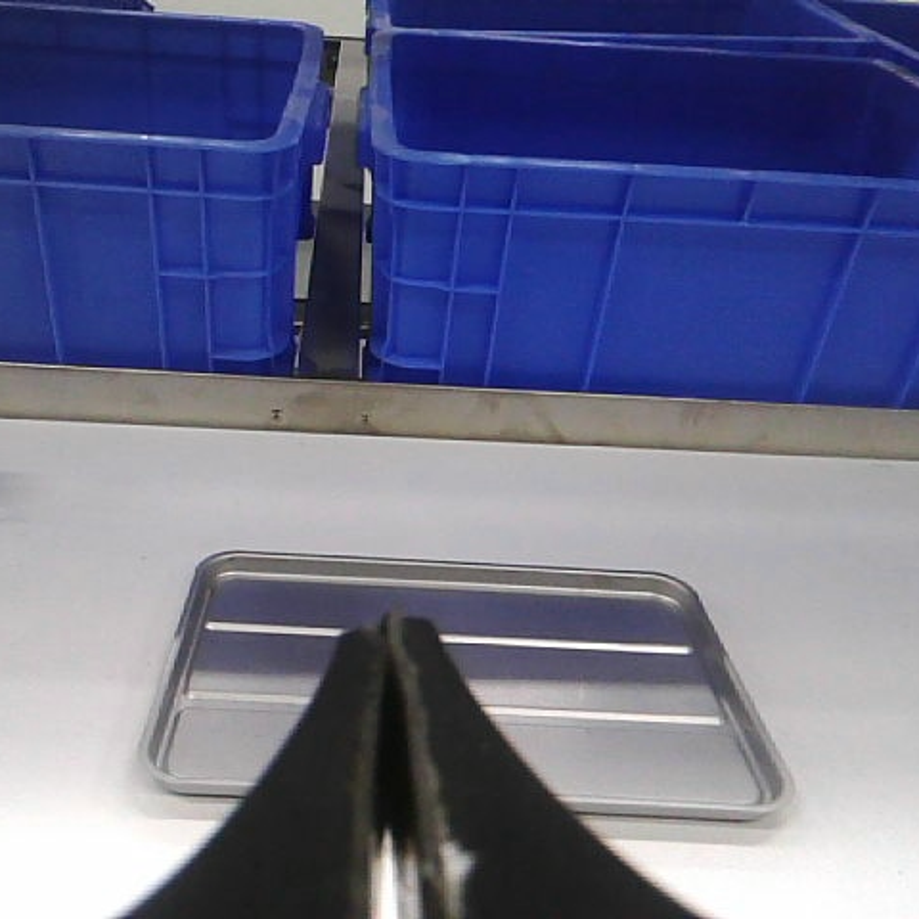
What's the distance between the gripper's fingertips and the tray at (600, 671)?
Distance is 294mm.

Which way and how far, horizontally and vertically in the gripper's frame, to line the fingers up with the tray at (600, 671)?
It's 92mm to the right and 156mm down in the gripper's frame.

